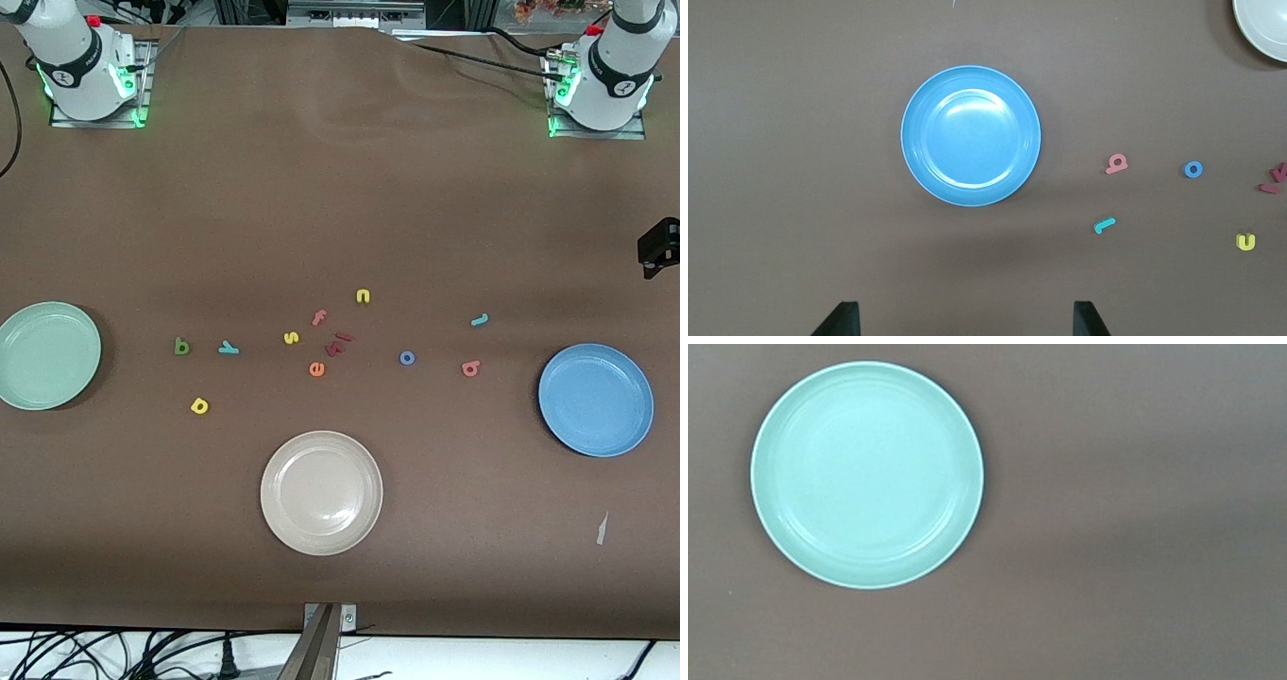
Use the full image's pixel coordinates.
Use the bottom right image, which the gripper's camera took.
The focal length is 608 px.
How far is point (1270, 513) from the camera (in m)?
0.560
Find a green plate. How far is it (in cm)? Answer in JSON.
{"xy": [865, 476], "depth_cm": 53.8}
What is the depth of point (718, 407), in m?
0.524
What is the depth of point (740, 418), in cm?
52.7
